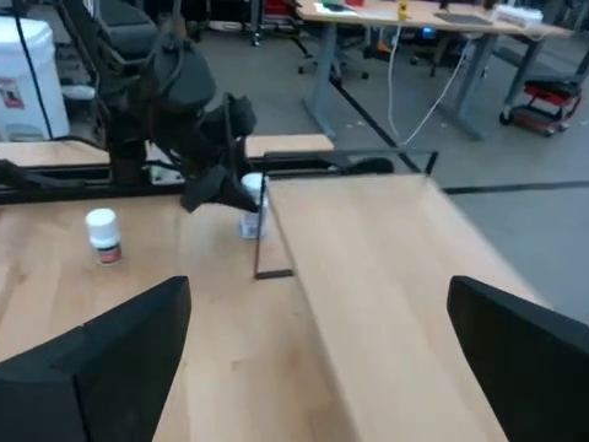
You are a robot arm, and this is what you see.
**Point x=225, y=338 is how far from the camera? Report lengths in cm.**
43.4 cm

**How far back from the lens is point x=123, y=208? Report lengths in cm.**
58.1 cm

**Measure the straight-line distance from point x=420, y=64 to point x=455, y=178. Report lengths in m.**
2.130 m

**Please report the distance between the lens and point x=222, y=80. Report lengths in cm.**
315.0 cm

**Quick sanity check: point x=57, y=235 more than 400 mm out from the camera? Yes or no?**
yes

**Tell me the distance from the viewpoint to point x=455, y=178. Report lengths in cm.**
245.6 cm

